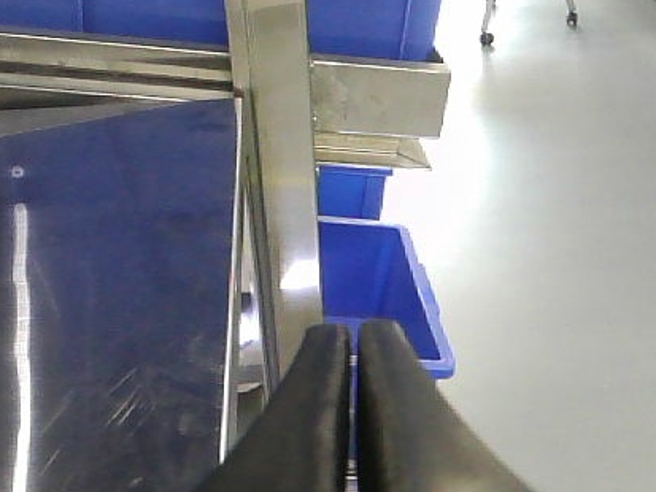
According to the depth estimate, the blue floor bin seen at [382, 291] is 128cm from the camera.
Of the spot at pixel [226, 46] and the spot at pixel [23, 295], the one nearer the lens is the spot at pixel [23, 295].
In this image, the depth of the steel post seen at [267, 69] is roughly 63cm.
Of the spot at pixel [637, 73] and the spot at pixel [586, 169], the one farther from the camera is the spot at pixel [637, 73].
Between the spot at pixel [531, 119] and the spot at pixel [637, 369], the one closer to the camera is the spot at pixel [637, 369].
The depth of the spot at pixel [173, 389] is 34cm.
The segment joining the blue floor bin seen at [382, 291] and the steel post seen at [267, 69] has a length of 70cm.
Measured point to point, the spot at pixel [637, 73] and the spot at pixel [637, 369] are 167cm apart.
